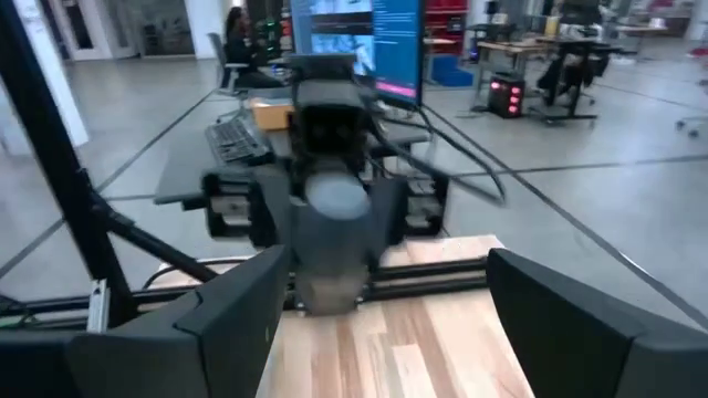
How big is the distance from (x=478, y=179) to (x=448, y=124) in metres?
1.816

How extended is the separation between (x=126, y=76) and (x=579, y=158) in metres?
6.676

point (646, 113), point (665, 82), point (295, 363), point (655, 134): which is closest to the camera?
point (295, 363)

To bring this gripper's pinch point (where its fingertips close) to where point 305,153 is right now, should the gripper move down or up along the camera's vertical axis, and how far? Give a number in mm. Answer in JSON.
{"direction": "up", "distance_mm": 56}

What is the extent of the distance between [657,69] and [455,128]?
418.9 centimetres

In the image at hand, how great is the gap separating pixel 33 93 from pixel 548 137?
15.663ft

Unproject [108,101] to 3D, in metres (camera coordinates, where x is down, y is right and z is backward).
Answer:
(-1.426, -3.497, -5.070)

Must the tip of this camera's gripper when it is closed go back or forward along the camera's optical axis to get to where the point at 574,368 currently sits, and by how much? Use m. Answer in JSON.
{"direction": "back", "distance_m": 0.039}

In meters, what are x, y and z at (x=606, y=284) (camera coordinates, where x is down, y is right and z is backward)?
(0.477, 1.439, -2.017)

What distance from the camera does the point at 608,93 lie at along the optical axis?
568.1 cm

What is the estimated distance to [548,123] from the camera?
4843mm

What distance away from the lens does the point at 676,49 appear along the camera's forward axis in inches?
227.70

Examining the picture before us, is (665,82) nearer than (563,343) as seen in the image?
No

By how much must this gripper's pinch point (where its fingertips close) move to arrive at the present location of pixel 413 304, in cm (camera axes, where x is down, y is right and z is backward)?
(17.6, 10.1, -56.2)

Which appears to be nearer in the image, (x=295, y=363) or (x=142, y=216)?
(x=295, y=363)

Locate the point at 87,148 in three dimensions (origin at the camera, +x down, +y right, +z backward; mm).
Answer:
(-546, -2778, -3707)

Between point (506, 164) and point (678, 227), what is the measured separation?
1441mm

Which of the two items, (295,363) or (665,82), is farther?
(665,82)

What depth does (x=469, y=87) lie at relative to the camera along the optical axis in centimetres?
620.7

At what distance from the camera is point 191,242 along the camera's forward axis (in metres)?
2.351

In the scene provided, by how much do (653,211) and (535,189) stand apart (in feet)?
2.726

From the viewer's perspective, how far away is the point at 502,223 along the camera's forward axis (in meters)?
2.614

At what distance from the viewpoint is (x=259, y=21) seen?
3.977 meters

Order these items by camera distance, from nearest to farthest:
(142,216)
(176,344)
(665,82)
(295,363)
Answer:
(176,344)
(295,363)
(142,216)
(665,82)

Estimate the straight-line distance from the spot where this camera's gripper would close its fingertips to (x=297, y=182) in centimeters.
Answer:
16.3

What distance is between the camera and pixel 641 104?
5221 mm

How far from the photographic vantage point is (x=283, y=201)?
24.4cm
